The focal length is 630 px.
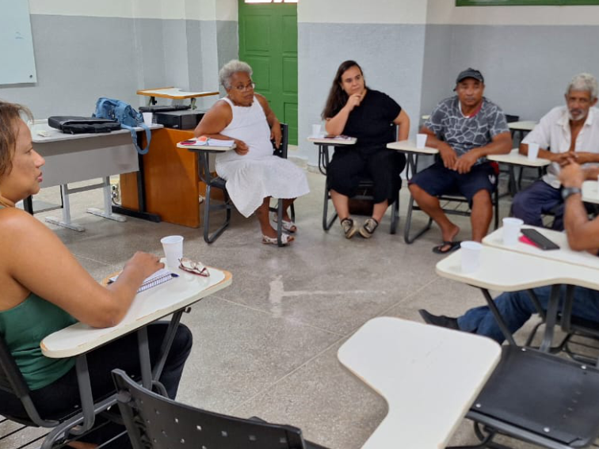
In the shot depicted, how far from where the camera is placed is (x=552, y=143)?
4.11m

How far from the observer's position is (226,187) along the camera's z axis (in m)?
4.43

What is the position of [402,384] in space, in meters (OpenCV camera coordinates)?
(0.23, 0.35, 1.37)

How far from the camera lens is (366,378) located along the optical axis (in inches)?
55.3

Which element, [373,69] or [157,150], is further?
[373,69]

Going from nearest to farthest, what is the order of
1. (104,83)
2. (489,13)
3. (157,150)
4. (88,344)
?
(88,344)
(157,150)
(489,13)
(104,83)

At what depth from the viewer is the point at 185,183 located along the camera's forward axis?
4814mm

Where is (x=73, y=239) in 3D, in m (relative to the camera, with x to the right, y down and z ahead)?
(-1.63, 0.11, 4.61)

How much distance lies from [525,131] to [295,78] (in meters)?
2.96

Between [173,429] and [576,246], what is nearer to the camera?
[173,429]

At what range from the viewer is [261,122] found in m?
4.63

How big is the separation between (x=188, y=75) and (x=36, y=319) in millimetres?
6674

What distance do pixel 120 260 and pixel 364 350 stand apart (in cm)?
301

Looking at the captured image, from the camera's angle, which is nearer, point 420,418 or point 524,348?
point 420,418

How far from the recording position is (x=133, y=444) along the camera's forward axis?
4.38ft

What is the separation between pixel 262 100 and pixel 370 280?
69.5 inches

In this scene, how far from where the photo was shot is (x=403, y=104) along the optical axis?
6.24 metres

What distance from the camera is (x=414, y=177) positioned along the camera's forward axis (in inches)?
177

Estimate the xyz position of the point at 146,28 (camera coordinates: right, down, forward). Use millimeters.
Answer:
(-1864, -2397, 7829)

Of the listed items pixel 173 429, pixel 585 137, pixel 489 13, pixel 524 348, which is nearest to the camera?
pixel 173 429

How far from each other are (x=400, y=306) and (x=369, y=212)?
1.85 metres

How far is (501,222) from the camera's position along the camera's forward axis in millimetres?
4981

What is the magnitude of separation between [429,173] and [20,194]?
324cm
